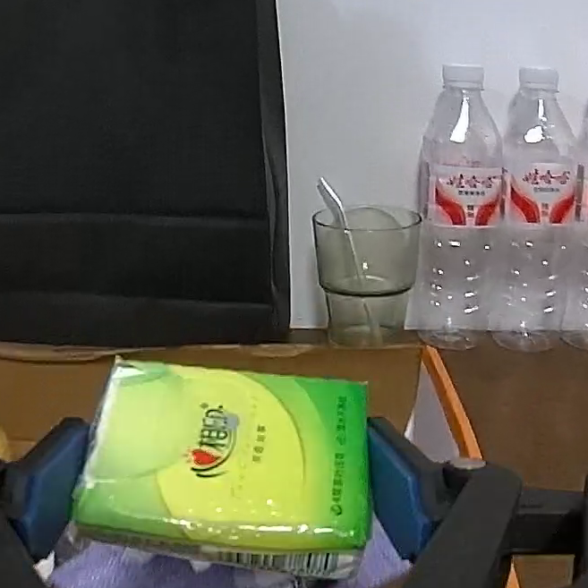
(1) If you swept your gaze across the photo from one side edge to the other, which edge, right or left, should you start from to reach the purple cloth at (106, 581) as late as possible?
Solution: right
(2) Someone facing the camera is told to glance toward the green tissue pack. With 12 o'clock straight ahead, should they glance nearer 3 o'clock or 9 o'clock?
Solution: 3 o'clock
